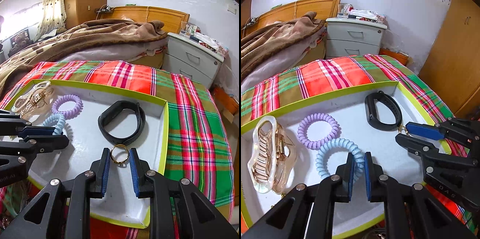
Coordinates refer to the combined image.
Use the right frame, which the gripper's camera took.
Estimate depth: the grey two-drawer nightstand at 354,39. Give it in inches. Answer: 25.1 inches
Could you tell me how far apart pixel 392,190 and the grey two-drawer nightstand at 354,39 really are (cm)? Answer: 83.1 centimetres
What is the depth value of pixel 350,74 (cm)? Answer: 21.9 centimetres
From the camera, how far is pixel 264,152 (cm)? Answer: 9.8 centimetres
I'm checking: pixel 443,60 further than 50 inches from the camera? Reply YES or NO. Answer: NO
